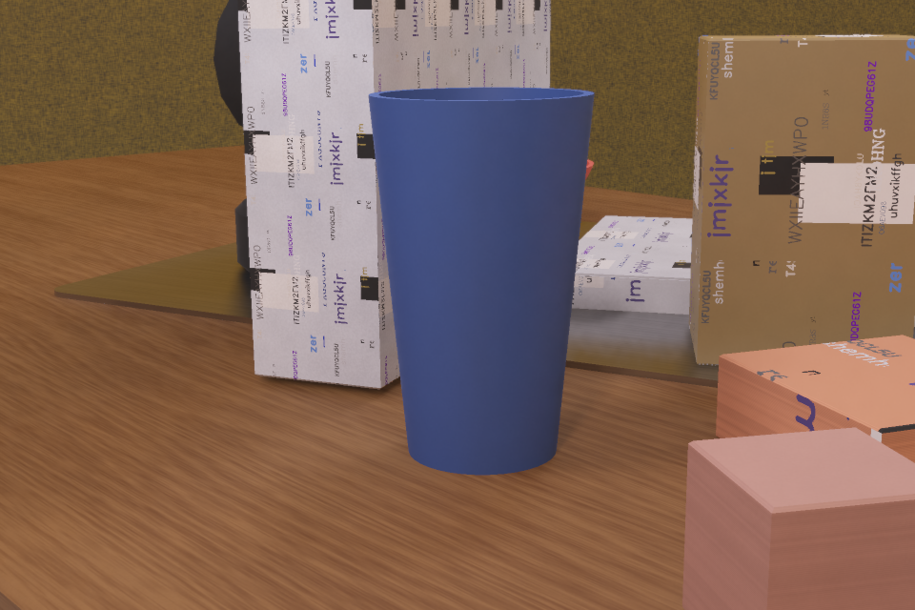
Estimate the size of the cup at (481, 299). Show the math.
True size: about 12.3 cm
Edges: (481, 88), (481, 474)
Size in pixels = 474 - 88 = 386 px
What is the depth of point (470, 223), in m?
0.349
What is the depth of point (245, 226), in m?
0.646
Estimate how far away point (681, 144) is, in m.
3.566
